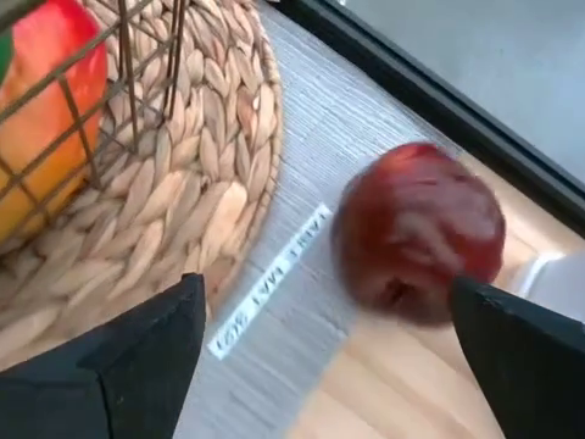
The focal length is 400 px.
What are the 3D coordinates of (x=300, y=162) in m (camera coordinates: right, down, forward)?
(0.005, -0.034, 0.235)

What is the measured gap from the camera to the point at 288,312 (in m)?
0.204

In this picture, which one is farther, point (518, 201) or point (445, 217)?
point (518, 201)

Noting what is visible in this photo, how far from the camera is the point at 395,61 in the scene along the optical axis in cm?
26.3

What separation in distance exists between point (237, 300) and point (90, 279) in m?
0.068

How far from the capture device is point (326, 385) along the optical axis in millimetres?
196

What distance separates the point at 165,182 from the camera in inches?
7.95

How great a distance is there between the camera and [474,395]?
210 mm

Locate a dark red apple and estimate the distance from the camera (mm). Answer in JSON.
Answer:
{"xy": [418, 232], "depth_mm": 169}

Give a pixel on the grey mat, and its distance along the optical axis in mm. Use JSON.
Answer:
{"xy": [300, 261], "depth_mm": 214}

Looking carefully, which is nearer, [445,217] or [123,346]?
[123,346]

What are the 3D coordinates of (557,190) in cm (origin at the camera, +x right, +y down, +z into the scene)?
(17.1, -1.9, 25.1)

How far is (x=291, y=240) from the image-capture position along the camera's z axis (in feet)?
0.712

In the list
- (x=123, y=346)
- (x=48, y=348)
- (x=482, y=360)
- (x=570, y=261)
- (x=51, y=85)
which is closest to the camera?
(x=123, y=346)

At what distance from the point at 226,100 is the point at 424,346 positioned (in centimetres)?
17.7

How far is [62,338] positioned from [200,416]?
6.9 centimetres

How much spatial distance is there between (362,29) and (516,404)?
0.250 meters

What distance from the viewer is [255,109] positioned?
0.745 ft

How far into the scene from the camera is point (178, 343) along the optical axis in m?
0.085
